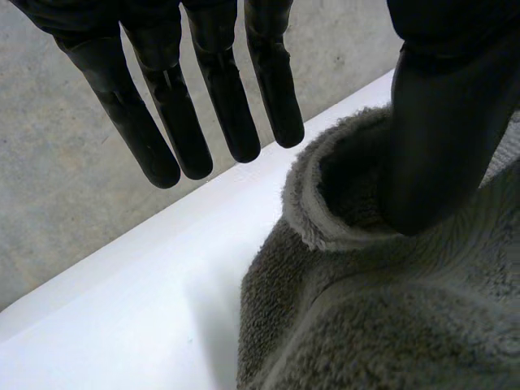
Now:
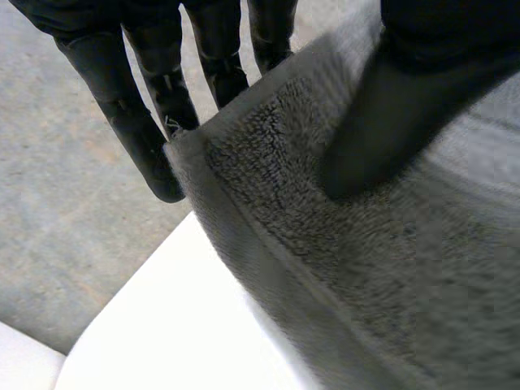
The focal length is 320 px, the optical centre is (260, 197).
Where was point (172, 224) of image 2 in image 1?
[114, 234]
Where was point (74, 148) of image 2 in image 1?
[46, 152]
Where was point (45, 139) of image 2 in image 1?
[24, 139]
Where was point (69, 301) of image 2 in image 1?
[3, 277]
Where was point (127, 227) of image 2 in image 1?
[74, 227]
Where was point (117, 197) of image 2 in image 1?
[72, 200]
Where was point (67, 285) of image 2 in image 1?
[6, 264]
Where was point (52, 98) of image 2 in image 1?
[39, 108]
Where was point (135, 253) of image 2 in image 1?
[74, 251]
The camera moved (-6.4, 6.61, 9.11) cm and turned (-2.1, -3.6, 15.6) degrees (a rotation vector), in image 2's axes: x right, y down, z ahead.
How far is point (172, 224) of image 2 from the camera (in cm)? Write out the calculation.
In image 1: (114, 234)
Lens distortion: small
Corrected for the turn = (114, 234) rotated by (2.1, 3.6, -15.6) degrees = (151, 256)
Shift in y = 256 − 224 = 32 px
Pixels from centre = 256 − 197 = 59 px
Depth = (focal length × move down − pixels from centre × move ahead) ÷ shift = (320 × 6.61 − 59 × 9.11) ÷ 32 = (2115.2 − 537.49) ÷ 32 = 1577.71 ÷ 32 = 49.3 cm
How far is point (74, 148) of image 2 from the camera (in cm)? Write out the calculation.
In image 1: (46, 152)
Lens distortion: small
Corrected for the turn = (46, 152) rotated by (2.1, 3.6, -15.6) degrees = (68, 197)
Shift in y = 197 − 148 = 49 px
Pixels from centre = 197 − 197 = 0 px
Depth = (focal length × move down − pixels from centre × move ahead) ÷ shift = (320 × 6.61 − 0 × 9.11) ÷ 49 = (2115.2 − 0) ÷ 49 = 2115.2 ÷ 49 = 43.2 cm
